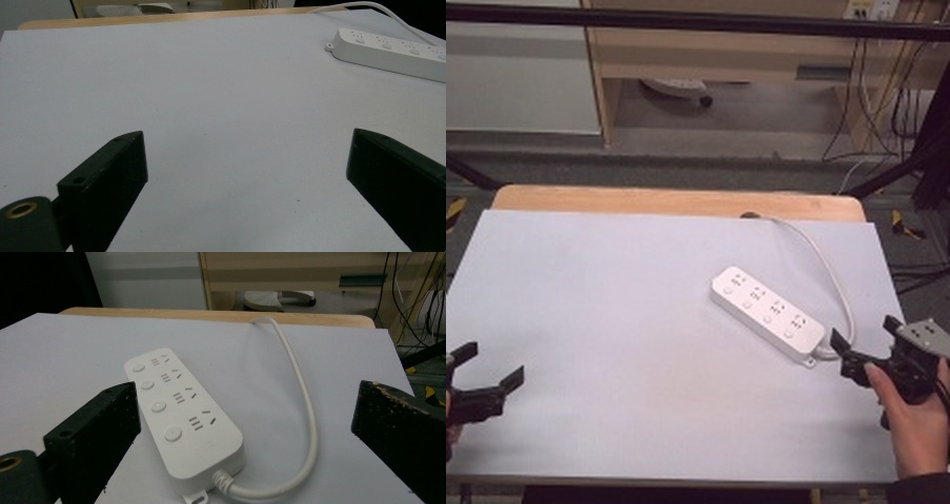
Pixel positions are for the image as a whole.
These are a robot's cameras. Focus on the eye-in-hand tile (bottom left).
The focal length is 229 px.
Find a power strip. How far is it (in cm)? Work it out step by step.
Pixel: (181, 410)
Edge pixels: (154, 438), (221, 409)
Apparent size = √((221 - 154)² + (438 - 409)²) = 73 px
Actual size ≈ 6.6 cm
Depth = focal length · actual size / apparent size = 229 · 6.6 / 73 = 20.7 cm
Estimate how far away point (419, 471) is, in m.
0.067
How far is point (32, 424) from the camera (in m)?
0.275
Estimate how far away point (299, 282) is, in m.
1.329
